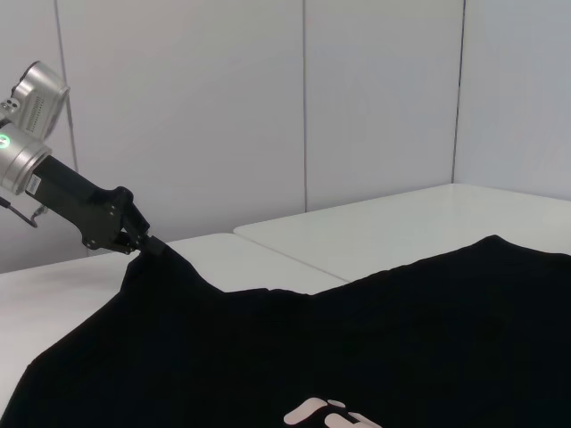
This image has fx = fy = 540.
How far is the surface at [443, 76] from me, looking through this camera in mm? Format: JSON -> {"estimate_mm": 1101}
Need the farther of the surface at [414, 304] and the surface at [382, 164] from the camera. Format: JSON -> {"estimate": "surface at [382, 164]"}
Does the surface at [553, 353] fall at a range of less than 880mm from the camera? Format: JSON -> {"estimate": true}
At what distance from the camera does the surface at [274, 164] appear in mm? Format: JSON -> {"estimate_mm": 933}
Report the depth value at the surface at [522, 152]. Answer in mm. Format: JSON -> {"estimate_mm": 1056}
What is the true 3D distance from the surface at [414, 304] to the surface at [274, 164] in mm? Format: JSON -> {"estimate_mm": 438}
